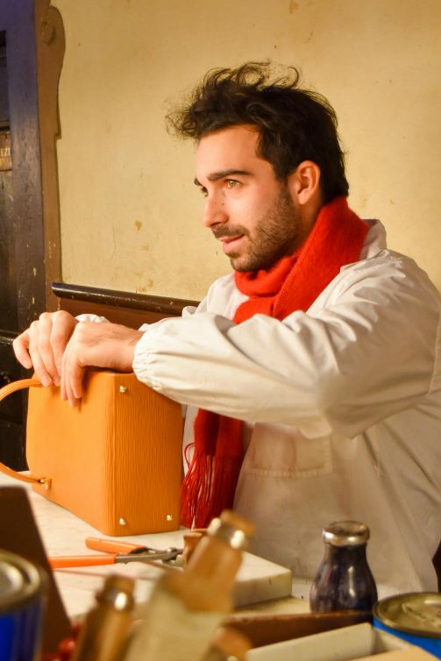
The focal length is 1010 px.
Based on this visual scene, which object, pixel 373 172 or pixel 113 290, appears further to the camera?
pixel 113 290

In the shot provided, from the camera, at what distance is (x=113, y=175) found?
11.6 feet

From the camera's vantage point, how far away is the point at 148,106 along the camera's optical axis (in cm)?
336

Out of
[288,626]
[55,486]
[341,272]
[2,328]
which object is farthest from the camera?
[2,328]

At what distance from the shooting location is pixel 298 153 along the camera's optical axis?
7.56 feet

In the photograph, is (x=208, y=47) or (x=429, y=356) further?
(x=208, y=47)

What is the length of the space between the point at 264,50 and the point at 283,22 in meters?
0.11

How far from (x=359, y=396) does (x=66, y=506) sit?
55 cm

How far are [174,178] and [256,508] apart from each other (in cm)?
150

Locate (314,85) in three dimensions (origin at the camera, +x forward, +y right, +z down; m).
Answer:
(2.69, 0.25, -0.65)

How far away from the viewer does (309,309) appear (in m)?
2.17

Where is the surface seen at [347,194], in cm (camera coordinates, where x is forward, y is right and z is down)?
(244, 31, -33)

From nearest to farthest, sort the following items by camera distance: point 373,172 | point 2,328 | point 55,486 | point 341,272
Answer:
point 55,486, point 341,272, point 373,172, point 2,328

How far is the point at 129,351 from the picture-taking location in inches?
68.3

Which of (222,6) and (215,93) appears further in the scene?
(222,6)

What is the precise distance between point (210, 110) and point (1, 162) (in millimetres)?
2288

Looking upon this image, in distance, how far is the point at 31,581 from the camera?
661 millimetres

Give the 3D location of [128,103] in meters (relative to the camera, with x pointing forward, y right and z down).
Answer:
(3.45, -0.32, -0.78)

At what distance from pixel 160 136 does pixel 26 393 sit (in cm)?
160

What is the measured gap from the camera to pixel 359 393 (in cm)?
177

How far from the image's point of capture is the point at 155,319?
327cm

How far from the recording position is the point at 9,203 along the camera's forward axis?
176 inches

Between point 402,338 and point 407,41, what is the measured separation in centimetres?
91
